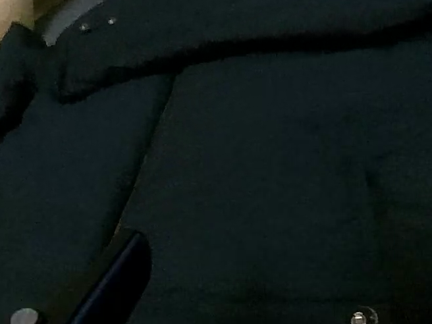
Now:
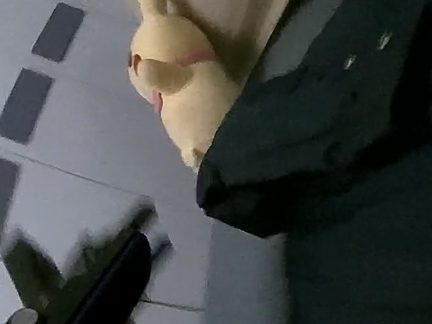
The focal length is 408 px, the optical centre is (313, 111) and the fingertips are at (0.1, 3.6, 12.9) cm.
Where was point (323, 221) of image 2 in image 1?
[47, 117]
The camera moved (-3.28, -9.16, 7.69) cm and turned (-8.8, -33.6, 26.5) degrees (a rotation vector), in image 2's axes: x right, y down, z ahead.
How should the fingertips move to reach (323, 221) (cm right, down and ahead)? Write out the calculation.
Match in image 1: (47, 117)
Lens distortion: too large to triangulate
Estimated depth ≈ 38.1 cm
Right of the camera ≈ 0.9 cm
Down from the camera ≈ 10.5 cm
From the fingertips = (right, down, depth) - fingertips = (0.9, 10.5, 38.1) - (0.1, 3.6, 12.9) = (0.8, 6.9, 25.2) cm
Between the fingers? no
